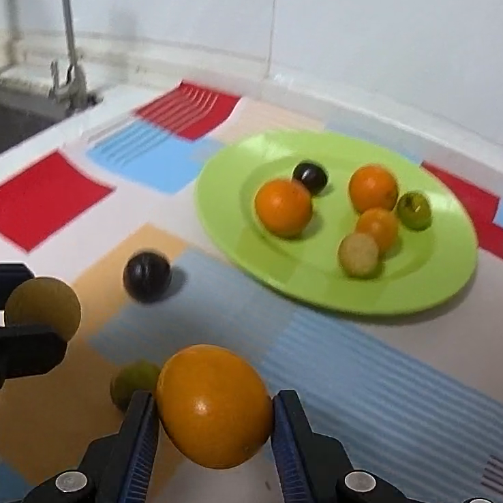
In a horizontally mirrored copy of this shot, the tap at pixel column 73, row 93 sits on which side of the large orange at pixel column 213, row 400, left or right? right
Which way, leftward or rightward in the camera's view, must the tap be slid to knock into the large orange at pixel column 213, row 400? rightward
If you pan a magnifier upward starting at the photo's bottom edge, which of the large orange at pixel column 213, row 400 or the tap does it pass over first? the large orange
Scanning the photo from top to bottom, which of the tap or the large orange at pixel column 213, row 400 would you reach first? the tap
